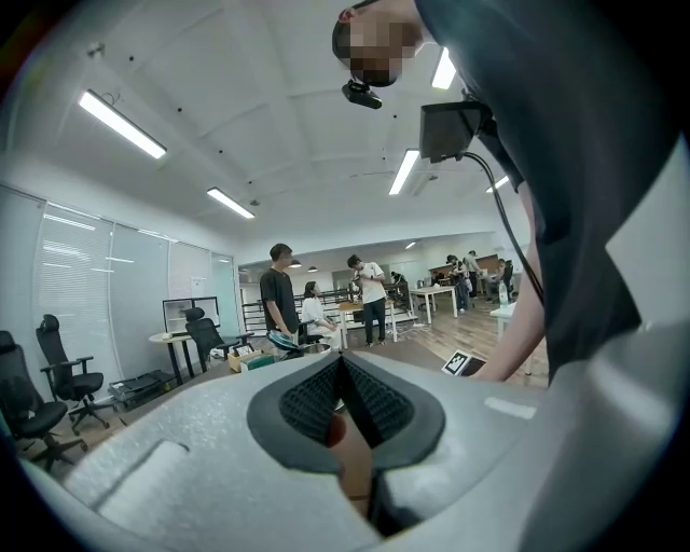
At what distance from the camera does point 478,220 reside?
406.7 centimetres

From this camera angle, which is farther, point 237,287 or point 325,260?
point 325,260

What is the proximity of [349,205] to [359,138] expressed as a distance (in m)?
1.977

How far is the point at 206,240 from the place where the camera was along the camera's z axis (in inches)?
126.49

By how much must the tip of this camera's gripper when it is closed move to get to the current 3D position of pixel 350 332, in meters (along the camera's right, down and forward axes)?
(0.228, 1.373, 3.741)

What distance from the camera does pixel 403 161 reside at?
81.86 inches

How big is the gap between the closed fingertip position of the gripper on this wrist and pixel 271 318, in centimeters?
150.0

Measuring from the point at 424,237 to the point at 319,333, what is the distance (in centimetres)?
373.9

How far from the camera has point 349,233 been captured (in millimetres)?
4337

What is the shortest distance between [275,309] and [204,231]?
346.9 centimetres

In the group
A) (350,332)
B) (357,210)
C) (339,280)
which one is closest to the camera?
(350,332)

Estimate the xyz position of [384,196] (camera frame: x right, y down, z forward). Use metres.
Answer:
(1.251, -2.270, 4.377)

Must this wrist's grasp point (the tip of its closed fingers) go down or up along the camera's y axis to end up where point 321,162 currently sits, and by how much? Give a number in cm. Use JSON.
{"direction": "up", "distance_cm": 250.1}

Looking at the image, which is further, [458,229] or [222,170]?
[458,229]

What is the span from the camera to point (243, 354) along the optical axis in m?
0.810

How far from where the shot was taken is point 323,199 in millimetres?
4438

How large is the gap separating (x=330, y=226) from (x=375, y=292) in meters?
2.535

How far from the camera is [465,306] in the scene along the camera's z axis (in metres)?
3.974

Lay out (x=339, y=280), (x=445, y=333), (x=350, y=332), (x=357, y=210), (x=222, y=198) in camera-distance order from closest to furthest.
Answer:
(x=222, y=198) < (x=445, y=333) < (x=350, y=332) < (x=357, y=210) < (x=339, y=280)

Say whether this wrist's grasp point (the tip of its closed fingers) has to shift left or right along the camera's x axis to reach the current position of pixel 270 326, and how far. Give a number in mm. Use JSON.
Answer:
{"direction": "left", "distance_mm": 678}

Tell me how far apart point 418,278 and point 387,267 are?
1210mm

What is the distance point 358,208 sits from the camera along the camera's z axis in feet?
14.422

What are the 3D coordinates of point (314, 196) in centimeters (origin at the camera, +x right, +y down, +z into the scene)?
(-75.2, -217.6, 424.3)

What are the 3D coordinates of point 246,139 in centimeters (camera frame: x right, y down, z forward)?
(-166.0, -237.0, 211.0)

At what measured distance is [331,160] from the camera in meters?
3.072

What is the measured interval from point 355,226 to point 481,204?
4.289m

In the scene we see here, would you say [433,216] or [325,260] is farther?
[325,260]
